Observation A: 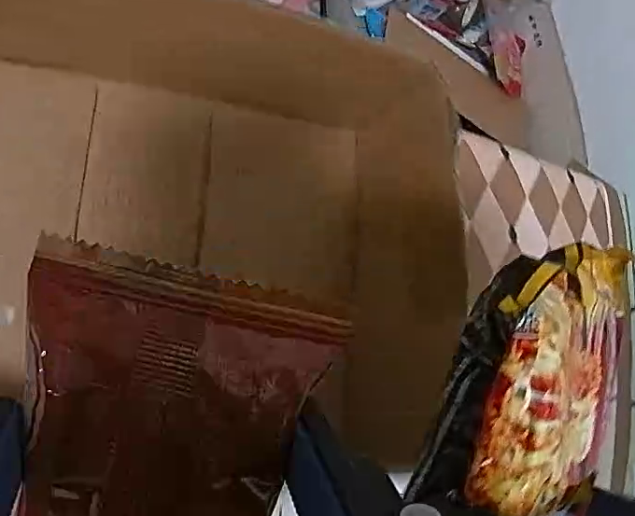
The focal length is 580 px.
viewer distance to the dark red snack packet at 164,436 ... 0.106 m
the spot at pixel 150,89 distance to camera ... 0.344 m
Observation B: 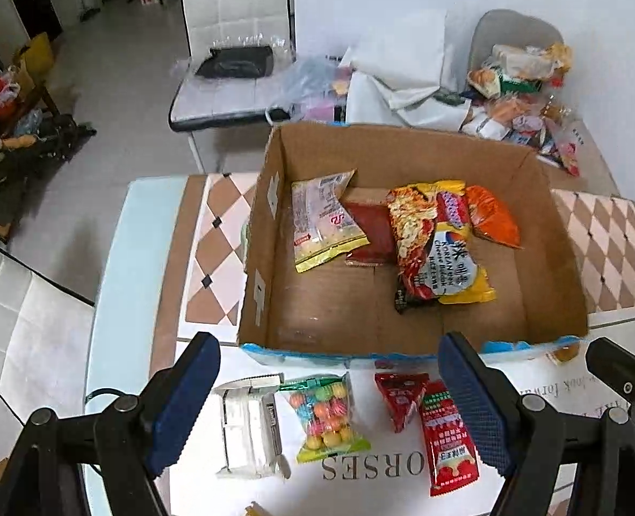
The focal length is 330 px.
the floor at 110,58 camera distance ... 1.832 m
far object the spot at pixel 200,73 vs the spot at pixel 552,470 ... the spot at pixel 200,73
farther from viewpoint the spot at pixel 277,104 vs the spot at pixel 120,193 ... the spot at pixel 120,193
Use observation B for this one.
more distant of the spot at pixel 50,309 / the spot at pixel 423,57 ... the spot at pixel 423,57
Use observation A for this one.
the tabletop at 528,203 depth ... 0.523 m
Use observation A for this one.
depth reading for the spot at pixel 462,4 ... 0.870 m
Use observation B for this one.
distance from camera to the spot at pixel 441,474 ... 0.267 m
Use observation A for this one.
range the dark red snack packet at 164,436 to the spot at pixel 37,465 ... 0.027 m
